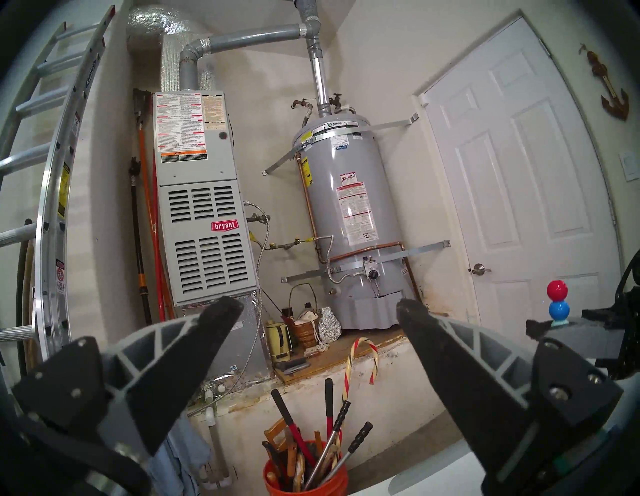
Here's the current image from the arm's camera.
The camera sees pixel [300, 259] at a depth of 194.4 cm.
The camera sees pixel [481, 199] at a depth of 125.8 cm.
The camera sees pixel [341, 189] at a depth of 153.9 cm.
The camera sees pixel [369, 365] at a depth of 120.8 cm.
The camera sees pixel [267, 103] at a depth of 207.1 cm.
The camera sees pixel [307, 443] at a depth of 90.4 cm.
